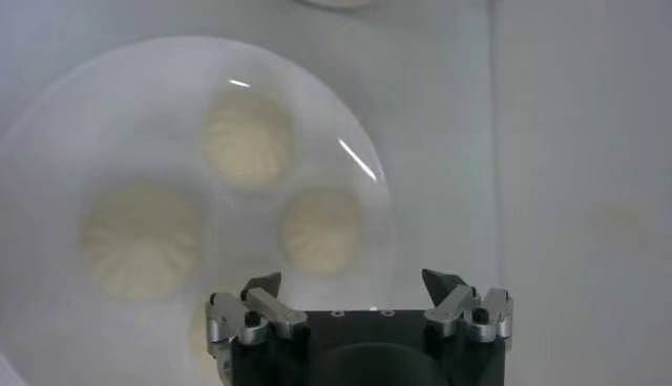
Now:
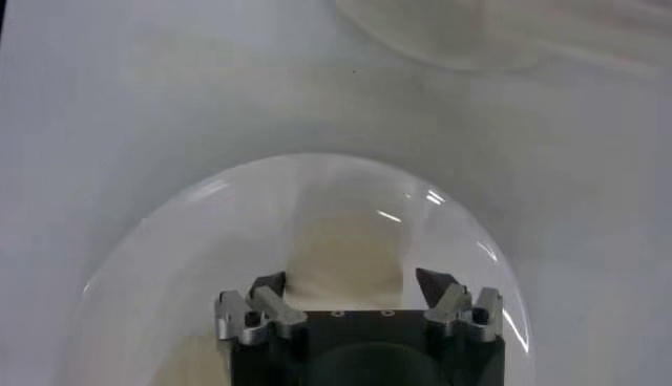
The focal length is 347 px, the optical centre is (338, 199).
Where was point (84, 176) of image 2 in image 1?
out of view
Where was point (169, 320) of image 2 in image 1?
[94, 176]
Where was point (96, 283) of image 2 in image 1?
[19, 129]
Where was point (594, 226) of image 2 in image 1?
[414, 121]
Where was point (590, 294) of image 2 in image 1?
[419, 167]
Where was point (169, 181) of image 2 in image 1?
[84, 61]
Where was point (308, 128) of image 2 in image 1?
[206, 32]
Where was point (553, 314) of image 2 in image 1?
[399, 180]
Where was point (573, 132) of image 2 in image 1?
[392, 58]
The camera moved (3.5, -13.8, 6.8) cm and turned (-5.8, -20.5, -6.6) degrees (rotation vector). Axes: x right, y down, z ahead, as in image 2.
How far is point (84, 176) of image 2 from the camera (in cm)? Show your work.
In image 1: out of view, so can't triangulate
Depth by eye ≈ 21.9 cm
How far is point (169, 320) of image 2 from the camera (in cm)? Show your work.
In image 1: (94, 176)
Lens distortion: small
With the camera's turn undone = (94, 176) rotated by (5.8, 20.5, 6.6) degrees = (251, 129)
Parallax in y = 129 - 320 = -191 px
Pixels from centre = 129 - 199 = -70 px
Depth = (focal length · move down - pixels from centre · move ahead) / parallax = (347 · (-13.8) - (-70) · 6.8) / (-191) = (-4788.6 - (-476)) / (-191) = -4312.6 / (-191) = 22.6 cm
